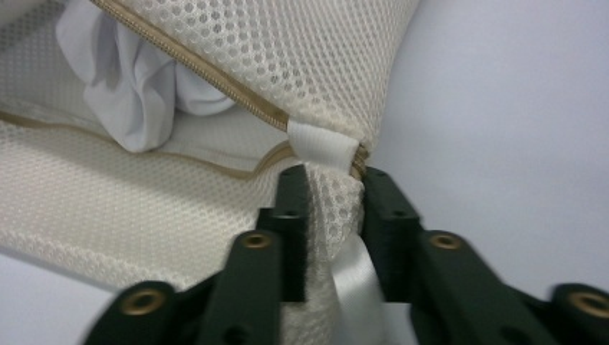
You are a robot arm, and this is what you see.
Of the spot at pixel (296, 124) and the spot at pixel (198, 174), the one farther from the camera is the spot at pixel (198, 174).
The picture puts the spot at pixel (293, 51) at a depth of 0.096 m.
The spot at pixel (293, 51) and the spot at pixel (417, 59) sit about 0.128 m from each other.
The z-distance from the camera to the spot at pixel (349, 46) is 0.109 m.
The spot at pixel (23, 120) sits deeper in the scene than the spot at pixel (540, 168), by 0.030 m.
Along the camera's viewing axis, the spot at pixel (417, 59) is 0.195 m out.
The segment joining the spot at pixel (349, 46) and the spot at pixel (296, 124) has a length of 0.037 m.
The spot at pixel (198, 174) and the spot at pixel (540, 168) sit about 0.167 m from each other.
